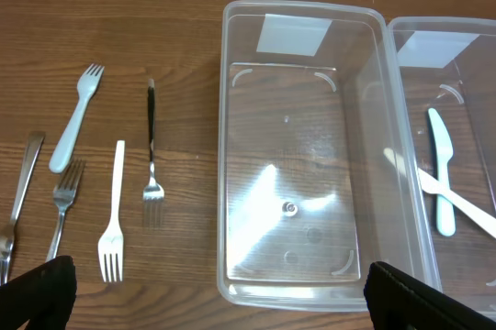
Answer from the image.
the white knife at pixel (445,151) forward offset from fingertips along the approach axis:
28.7 centimeters
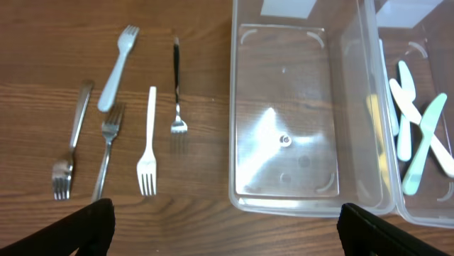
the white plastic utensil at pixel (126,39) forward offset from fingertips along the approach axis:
33.9 centimeters
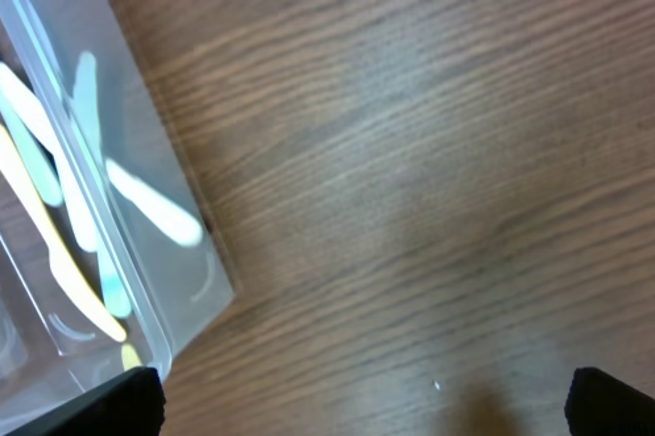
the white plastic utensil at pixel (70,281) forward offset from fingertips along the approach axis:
18.9 centimeters
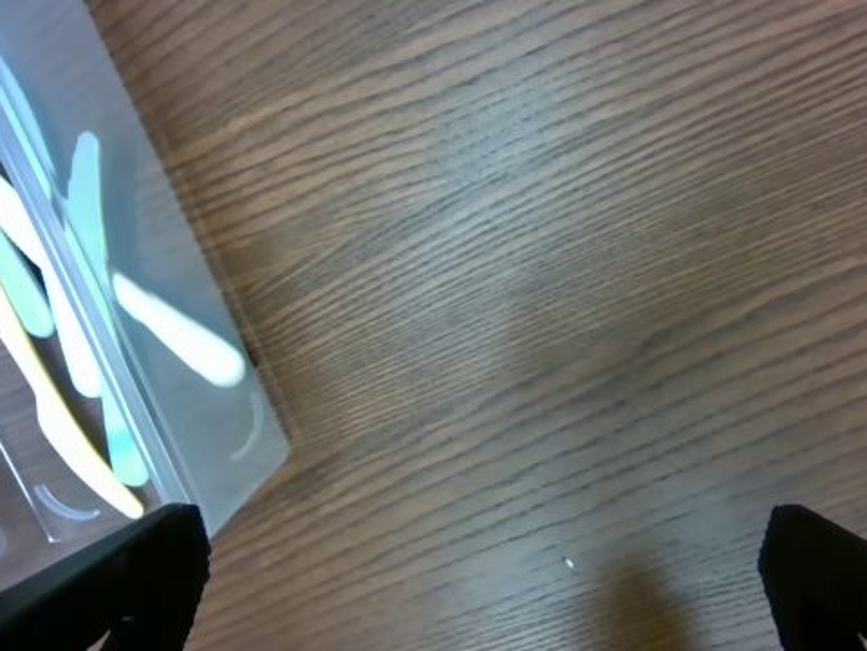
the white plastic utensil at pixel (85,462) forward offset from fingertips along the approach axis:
17.3 centimeters
